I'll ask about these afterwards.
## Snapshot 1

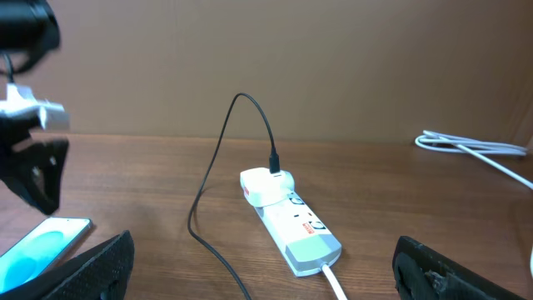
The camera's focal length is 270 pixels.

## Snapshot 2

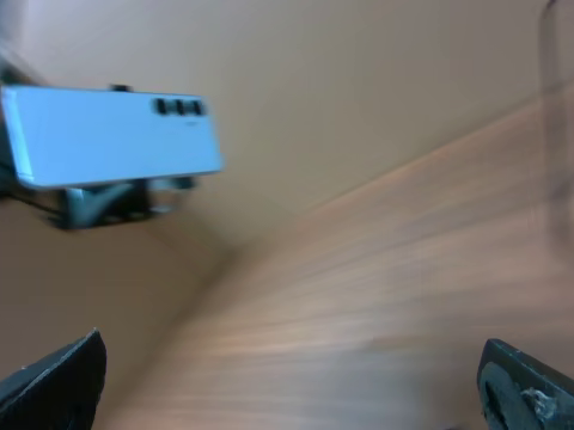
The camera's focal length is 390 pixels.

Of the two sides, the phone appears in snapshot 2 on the left.
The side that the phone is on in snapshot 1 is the left.
